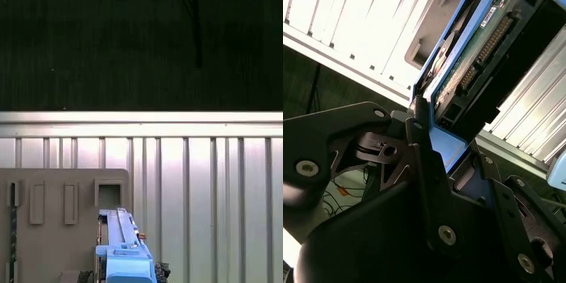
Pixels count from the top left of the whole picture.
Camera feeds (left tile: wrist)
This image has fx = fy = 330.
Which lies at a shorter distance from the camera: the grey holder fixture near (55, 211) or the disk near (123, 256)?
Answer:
Looking at the grey holder fixture near (55, 211) and the disk near (123, 256), what sits nearer the lens is the disk.
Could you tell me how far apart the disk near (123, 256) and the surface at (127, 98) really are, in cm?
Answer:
The straight-line distance between the disk near (123, 256) and the surface at (127, 98) is 116.8 cm.
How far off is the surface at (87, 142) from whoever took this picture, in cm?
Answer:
Along the camera's viewing axis, the surface at (87, 142) is 45.6 cm out.
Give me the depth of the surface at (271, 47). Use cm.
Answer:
The surface at (271, 47) is at a depth of 138.0 cm.
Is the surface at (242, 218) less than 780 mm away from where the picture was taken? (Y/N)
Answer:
Y
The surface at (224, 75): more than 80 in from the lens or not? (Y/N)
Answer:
N
